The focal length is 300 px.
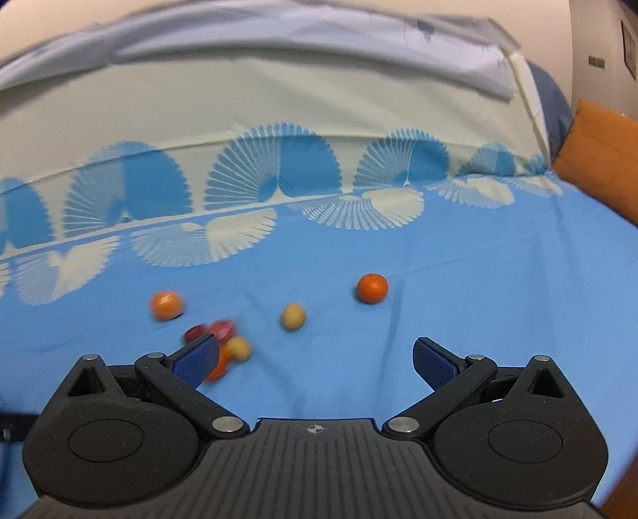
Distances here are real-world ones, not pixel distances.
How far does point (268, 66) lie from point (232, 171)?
0.712ft

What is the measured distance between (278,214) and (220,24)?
1.292 feet

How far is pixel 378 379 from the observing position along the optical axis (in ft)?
0.837

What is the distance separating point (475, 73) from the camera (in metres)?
0.573

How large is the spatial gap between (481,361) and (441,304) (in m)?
0.269

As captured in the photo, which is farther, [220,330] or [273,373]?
[220,330]

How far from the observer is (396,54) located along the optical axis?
508 mm

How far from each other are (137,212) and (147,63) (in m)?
0.286

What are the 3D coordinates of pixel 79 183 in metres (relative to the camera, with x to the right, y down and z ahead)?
(-0.448, -0.159, 0.413)

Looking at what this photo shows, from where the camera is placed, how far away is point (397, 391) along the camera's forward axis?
0.242 m

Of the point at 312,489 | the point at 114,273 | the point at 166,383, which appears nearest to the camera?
the point at 312,489

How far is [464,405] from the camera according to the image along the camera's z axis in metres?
0.066

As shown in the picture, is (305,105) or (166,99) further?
(305,105)

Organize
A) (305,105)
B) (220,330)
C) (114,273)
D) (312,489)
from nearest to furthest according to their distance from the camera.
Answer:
(312,489) < (220,330) < (114,273) < (305,105)

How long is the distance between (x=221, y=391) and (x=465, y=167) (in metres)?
0.742

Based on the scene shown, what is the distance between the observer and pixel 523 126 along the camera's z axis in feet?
2.370

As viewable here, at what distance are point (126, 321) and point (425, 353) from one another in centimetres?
35.5

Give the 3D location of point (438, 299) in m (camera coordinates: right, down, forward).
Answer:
(0.149, 0.038, 0.343)

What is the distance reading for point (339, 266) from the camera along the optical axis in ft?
1.324

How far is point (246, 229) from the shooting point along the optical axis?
0.492 meters

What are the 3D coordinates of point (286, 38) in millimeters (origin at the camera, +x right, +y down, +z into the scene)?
(-57, -430, 436)

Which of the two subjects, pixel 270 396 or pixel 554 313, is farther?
pixel 554 313

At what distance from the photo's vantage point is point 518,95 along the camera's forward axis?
677mm
